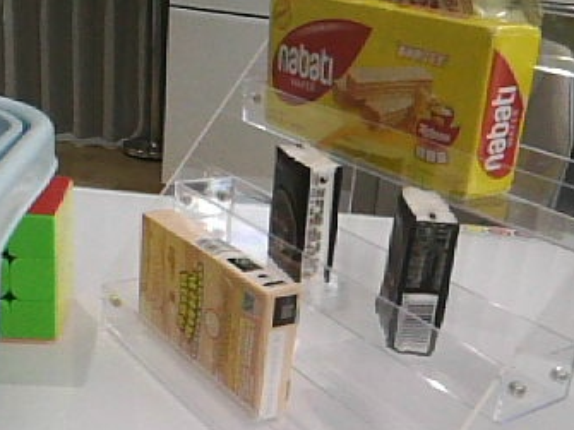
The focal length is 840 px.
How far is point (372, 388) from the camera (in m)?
0.56
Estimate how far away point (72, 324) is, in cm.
60.8
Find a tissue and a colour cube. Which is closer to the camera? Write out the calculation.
Tissue: pixel (420, 268), depth ≈ 42.2 cm
Colour cube: pixel (35, 268), depth ≈ 55.3 cm
Depths: 42.2 < 55.3
Answer: tissue
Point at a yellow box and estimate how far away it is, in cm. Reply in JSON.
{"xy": [218, 310], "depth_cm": 51.6}
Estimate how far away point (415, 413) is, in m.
0.54
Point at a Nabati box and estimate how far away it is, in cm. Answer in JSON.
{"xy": [403, 79], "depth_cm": 48.3}
